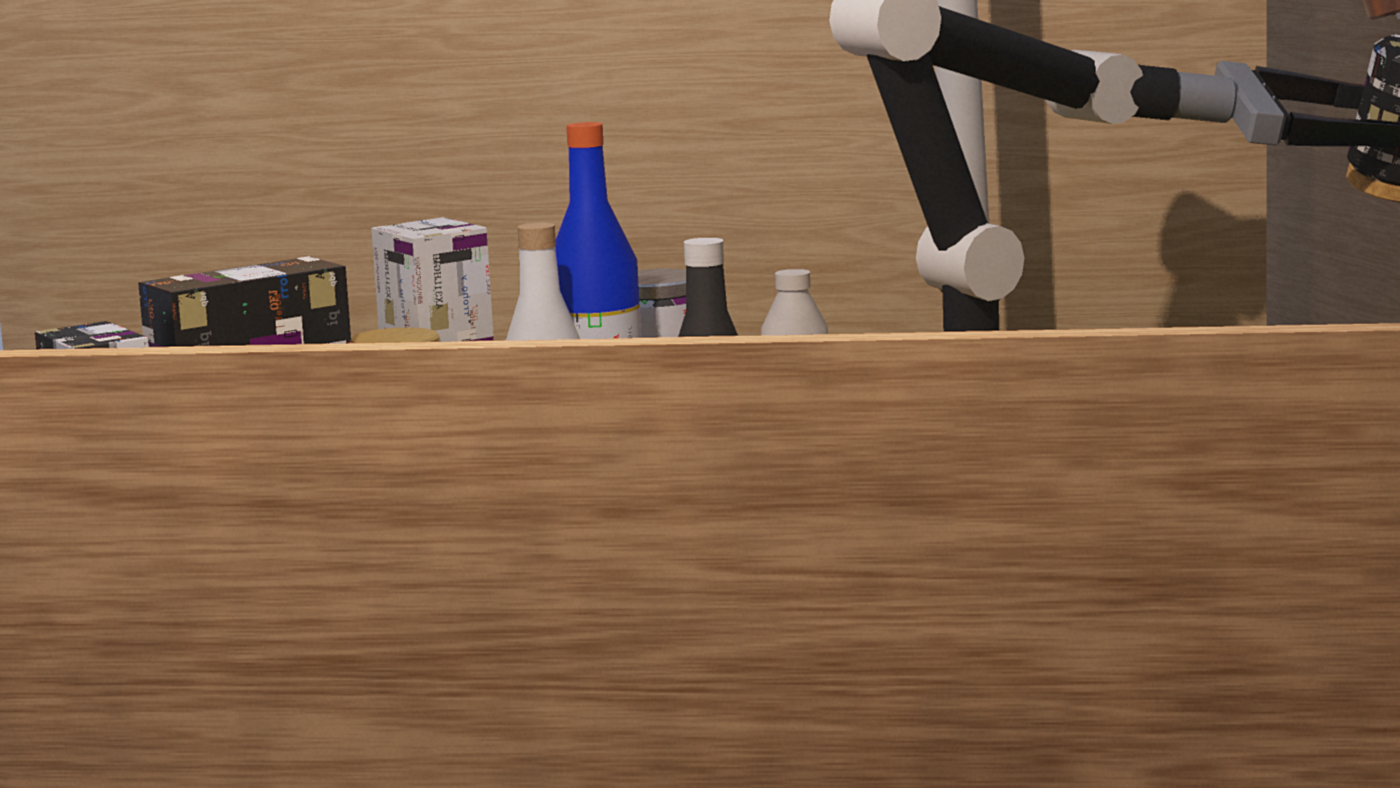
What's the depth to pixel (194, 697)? Approx. 5.8 feet.
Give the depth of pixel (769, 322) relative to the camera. Approx. 7.8 feet.
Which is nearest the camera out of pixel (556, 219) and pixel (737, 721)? Pixel (737, 721).
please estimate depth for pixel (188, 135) Approx. 9.2 feet.
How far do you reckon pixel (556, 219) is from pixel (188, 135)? Approx. 1.3 feet.
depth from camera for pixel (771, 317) Approx. 7.8 feet.
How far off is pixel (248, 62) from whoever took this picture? Approx. 9.1 feet.
